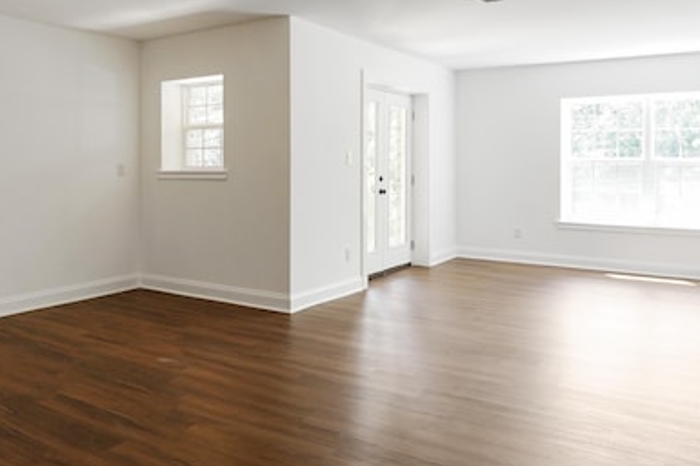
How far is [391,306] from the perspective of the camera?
5.62 metres

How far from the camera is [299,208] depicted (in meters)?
5.31

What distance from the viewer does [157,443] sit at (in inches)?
111

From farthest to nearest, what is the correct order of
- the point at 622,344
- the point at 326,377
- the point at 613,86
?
the point at 613,86 > the point at 622,344 > the point at 326,377

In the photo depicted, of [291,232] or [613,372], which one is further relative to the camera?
[291,232]

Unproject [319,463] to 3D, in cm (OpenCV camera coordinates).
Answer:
(-14, 93, 268)

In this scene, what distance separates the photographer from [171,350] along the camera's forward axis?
4.17 m

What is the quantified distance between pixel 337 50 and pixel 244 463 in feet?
13.3

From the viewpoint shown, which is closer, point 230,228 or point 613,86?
point 230,228

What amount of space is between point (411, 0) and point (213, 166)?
2419mm

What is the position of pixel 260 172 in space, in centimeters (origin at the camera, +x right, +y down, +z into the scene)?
(-76, -52, 534)

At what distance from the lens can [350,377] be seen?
12.3 feet

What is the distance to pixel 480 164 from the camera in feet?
27.6

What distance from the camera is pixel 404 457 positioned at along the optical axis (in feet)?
9.11

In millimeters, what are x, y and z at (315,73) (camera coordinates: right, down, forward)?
(-306, -1388, 5444)

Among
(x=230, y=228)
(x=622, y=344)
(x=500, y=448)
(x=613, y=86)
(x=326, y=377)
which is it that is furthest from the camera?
(x=613, y=86)

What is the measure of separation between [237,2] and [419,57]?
10.4 ft

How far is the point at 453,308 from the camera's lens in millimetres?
5635

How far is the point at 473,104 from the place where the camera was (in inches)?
330

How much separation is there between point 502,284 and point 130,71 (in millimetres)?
4317

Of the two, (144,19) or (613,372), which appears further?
(144,19)

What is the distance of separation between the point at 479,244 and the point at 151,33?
494 cm

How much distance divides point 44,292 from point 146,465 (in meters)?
3.33
